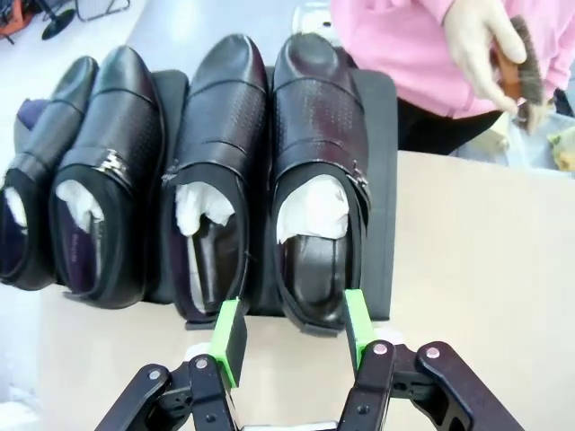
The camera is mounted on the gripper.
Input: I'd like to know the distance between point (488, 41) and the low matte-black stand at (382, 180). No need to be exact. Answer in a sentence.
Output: A straight line from point (488, 41) to the low matte-black stand at (382, 180) would be 7 inches long.
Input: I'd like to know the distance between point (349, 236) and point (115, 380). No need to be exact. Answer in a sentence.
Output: A straight line from point (349, 236) to point (115, 380) would be 14 inches long.
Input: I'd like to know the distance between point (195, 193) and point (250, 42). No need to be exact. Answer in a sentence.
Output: A straight line from point (195, 193) to point (250, 42) would be 6 inches long.
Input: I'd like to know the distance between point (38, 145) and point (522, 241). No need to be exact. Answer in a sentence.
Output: A straight line from point (38, 145) to point (522, 241) would be 24 inches long.
